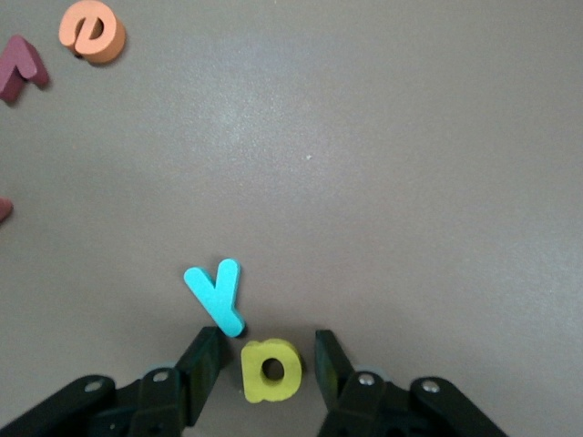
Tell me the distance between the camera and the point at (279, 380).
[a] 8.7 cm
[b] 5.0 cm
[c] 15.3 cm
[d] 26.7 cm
[c]
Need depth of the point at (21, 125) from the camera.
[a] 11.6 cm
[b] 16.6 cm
[b]
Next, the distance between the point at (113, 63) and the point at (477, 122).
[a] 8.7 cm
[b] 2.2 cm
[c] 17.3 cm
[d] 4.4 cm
[c]
